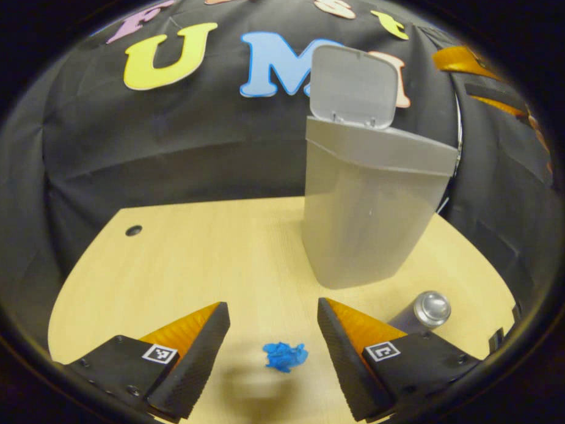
Could you check which is nearer to the camera, the blue crumpled paper @ column 284, row 355 or the table @ column 198, row 263? Reply in plain English.
Pretty sure it's the blue crumpled paper.
370 millimetres: is the grey desktop bin @ column 369, row 208 farther than that from the camera? Reply YES or NO.
NO
How far does pixel column 164, row 167 lie from the point of view of this shot? A rough figure will do. Reply in plain English.
I'd say 589 millimetres.
what is distance of pixel column 264, row 179 to the camera
A rough figure will do. Reply in plain English.
Looks like 686 millimetres.
